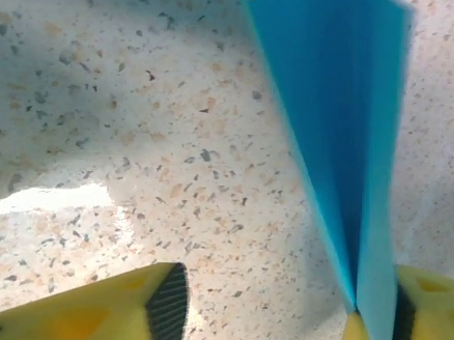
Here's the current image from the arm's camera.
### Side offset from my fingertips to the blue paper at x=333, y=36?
right 1.7 centimetres

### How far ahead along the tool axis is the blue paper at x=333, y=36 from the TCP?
7.1 centimetres

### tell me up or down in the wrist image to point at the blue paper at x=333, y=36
up

